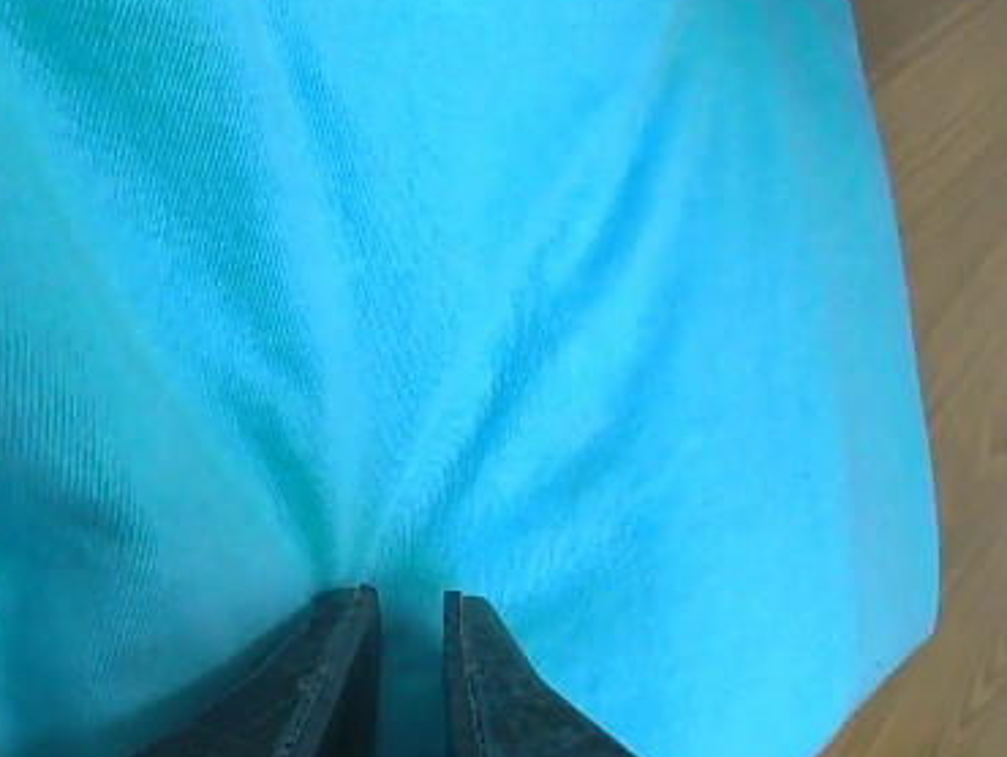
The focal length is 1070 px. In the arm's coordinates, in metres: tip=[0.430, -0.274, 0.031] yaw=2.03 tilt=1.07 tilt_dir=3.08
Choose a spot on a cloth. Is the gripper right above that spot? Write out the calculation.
Cloth: at (123, 238)
Spot straight below the gripper: (398, 612)
Gap right in the picture ~ -0.042 m
Gap up in the picture ~ 0.046 m
Picture right, in the arm's axes = (cos(yaw), sin(yaw)) = (cos(2.03), sin(2.03)) = (-0.443, 0.896)
Picture up, in the arm's axes = (-sin(yaw), cos(yaw)) = (-0.896, -0.443)
Move = gap right * picture right + gap up * picture up = -0.042 * (-0.443, 0.896) + 0.046 * (-0.896, -0.443) = (-0.023, -0.058) m
Target = tip + move = (0.430, -0.274) + (-0.023, -0.058) = (0.407, -0.332) m
Length of the move = sqrt((-0.023)**2 + (-0.058)**2) = 0.062 m
Lined up (within 0.02 m)? 0.062 >= 0.02, so no
